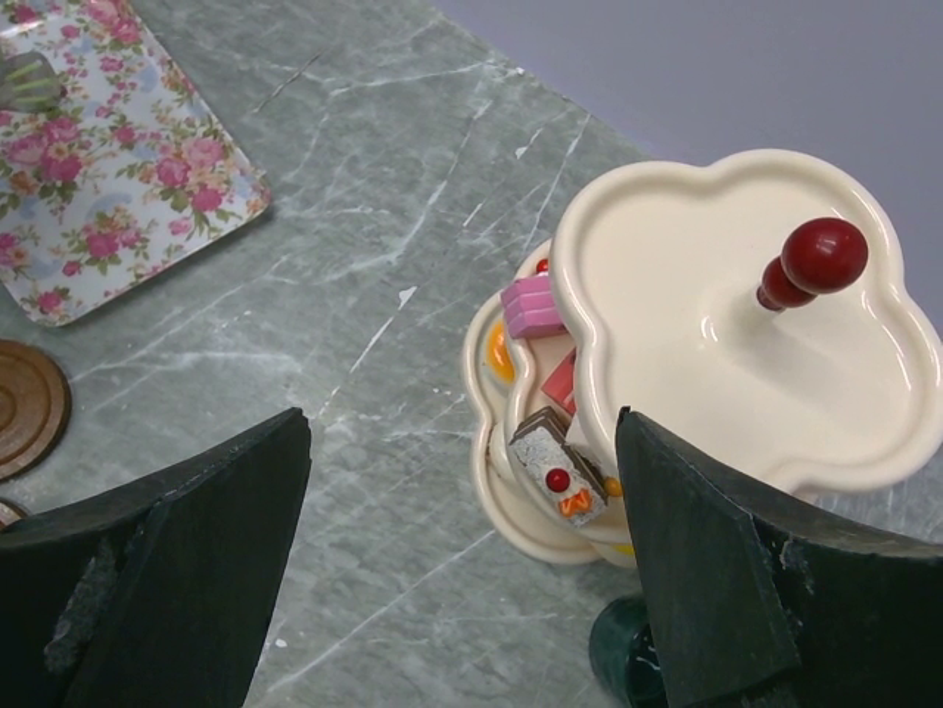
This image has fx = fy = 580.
fingertip distance (the top tier) - 0.211 m
the red knob seen at column 822, row 258 depth estimate - 0.217 m
the red knob seen at column 822, row 258 left/right of gripper - right
